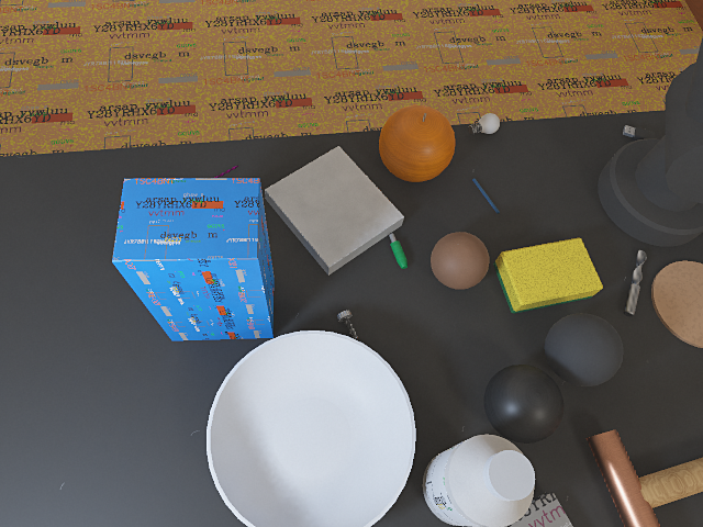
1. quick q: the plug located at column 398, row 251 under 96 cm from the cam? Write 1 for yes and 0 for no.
1
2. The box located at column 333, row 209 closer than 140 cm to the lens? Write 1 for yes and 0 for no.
1
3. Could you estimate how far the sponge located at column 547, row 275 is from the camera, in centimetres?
53.6 cm.
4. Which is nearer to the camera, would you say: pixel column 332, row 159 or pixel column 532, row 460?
Pixel column 532, row 460.
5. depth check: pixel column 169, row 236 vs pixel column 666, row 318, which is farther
Pixel column 666, row 318.
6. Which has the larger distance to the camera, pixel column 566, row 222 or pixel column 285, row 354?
Pixel column 566, row 222.
